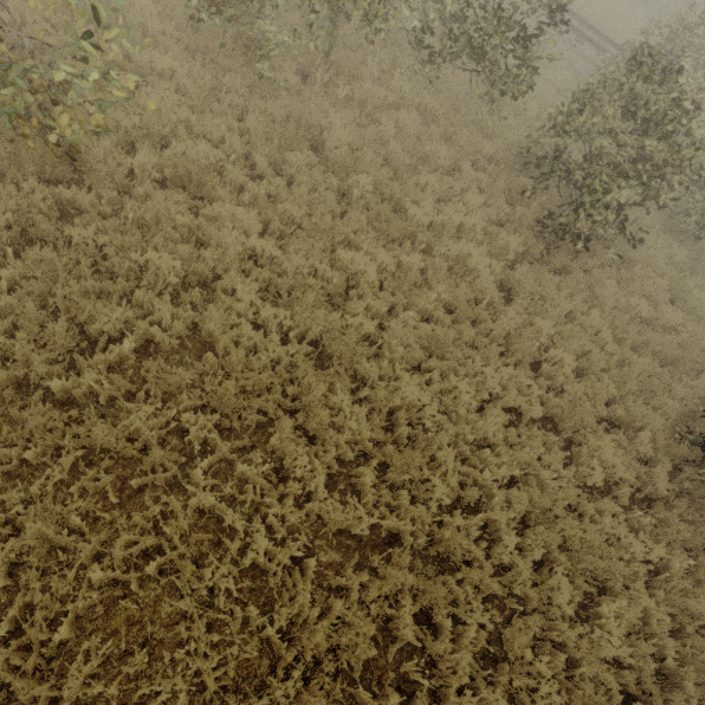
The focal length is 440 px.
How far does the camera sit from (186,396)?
5448mm

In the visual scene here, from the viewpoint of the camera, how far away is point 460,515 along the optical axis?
633 cm

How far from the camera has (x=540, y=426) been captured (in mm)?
7759

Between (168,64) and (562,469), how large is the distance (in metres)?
9.49

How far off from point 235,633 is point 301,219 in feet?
20.1

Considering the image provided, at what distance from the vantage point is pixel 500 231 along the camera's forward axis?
920 cm

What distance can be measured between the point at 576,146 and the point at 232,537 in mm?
13790

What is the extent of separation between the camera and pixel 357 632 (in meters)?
4.68

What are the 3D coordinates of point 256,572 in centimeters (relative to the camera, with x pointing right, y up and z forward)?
(-111, -254, 498)

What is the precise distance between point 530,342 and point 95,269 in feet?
22.9

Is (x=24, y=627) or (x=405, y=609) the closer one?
(x=24, y=627)

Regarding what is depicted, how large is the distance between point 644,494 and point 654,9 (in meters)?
31.3

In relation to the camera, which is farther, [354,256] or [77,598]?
[354,256]

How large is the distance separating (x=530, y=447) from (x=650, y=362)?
4.27 metres

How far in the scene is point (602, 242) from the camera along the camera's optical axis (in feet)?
37.8

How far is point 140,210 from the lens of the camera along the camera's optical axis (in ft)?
21.8

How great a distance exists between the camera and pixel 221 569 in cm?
453

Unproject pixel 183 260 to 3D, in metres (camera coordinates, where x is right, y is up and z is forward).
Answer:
(-2.37, 1.28, 6.31)

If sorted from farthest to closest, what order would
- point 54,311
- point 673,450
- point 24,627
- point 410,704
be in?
point 673,450
point 54,311
point 410,704
point 24,627

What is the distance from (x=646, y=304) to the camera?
10.1 meters

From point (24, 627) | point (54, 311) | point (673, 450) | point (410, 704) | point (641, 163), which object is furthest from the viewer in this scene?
point (641, 163)

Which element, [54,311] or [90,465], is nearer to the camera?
[90,465]

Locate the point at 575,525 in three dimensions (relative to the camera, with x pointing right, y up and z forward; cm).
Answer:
(336, -262, 659)
